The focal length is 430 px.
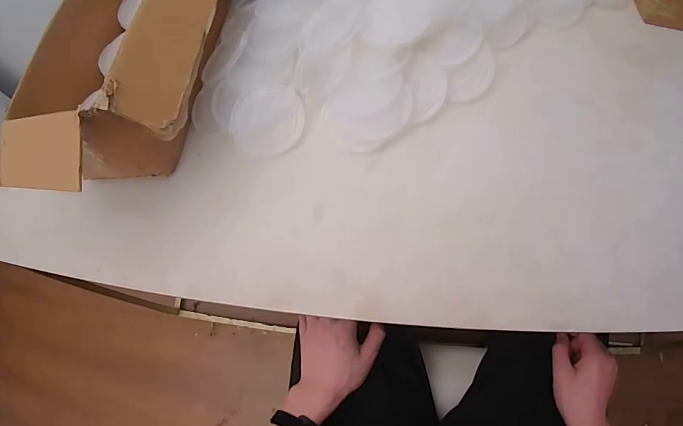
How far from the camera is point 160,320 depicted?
119.1cm

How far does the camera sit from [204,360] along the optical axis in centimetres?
117.9

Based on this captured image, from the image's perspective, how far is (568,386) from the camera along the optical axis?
43.7 centimetres

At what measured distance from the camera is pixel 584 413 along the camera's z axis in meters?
0.406

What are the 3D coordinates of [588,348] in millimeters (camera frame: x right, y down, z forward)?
(305, 166, 448)

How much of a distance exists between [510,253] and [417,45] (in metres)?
0.254

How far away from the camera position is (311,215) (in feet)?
1.515

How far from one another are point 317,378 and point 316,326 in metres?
0.071

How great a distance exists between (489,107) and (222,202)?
324 millimetres

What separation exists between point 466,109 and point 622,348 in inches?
36.21

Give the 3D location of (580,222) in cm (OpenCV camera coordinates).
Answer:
(24.7, 0.9, 39.7)

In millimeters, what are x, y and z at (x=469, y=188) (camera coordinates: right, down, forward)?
(133, -26, 435)

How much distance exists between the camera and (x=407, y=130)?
46.1 cm

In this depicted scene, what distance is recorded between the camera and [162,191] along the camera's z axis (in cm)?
50.5

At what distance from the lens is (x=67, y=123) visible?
1.177 feet

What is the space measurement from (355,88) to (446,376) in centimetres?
43.8

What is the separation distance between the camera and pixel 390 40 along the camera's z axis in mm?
470
